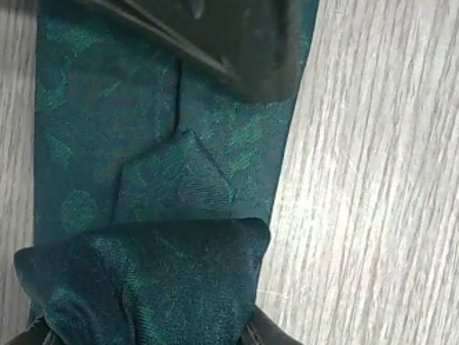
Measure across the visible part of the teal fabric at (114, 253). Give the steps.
Physical size: about 5.5 cm
Opposite edges: (34, 246), (258, 266)
Apparent size = sqrt((258 - 34)^2 + (266 - 246)^2) = 225 px
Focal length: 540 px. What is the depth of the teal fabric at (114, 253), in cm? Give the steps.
Depth = focal length * physical size / apparent size = 540 * 5.5 / 225 = 13.2 cm
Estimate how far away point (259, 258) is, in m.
0.140
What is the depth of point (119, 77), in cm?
15.1
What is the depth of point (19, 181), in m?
0.158
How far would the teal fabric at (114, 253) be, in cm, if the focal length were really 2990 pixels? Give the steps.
Depth = focal length * physical size / apparent size = 2990 * 5.5 / 225 = 73.1 cm
